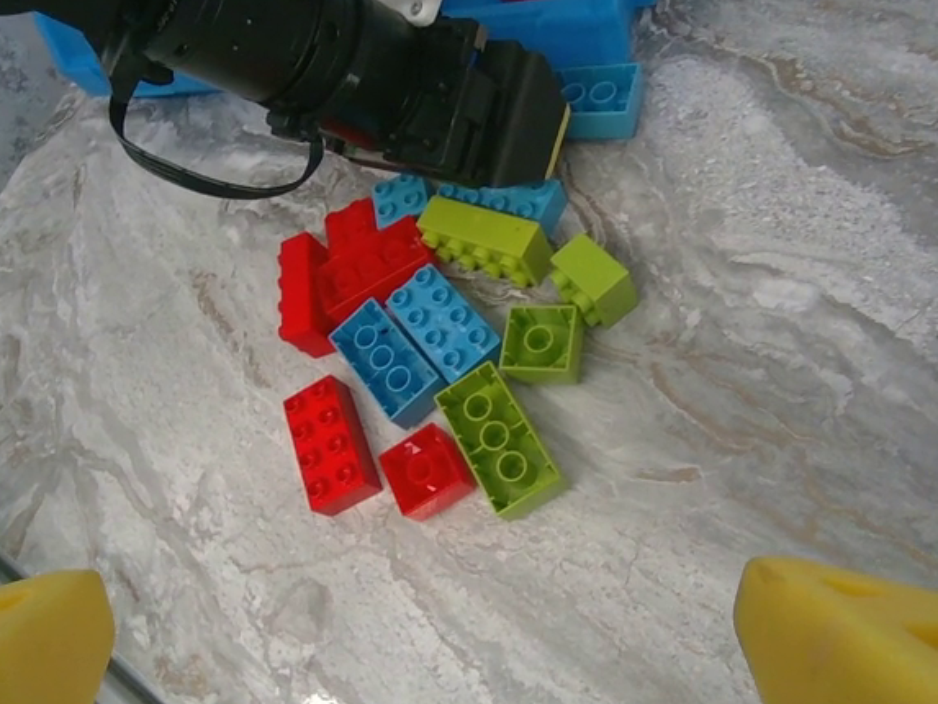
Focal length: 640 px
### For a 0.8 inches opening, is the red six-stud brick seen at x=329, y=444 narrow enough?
No.

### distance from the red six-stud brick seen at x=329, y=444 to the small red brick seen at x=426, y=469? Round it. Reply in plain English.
Just about 2 inches.

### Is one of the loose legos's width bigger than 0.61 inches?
Yes.

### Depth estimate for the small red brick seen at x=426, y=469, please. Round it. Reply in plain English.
It's 11 inches away.

